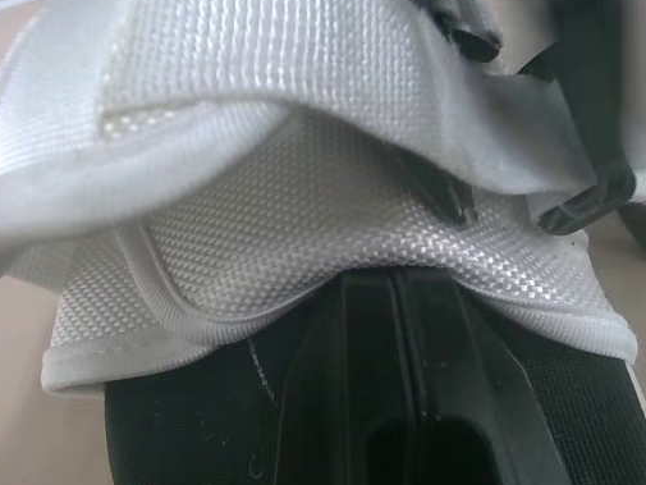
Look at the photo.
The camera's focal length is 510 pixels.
est. distance point 143,90 to point 349,55 (inches)	1.0
depth reading for point 628,452 (inches)	3.0
range to point 572,219 (inches)	3.5
proximity winner point 161,303 vs point 349,55	point 349,55
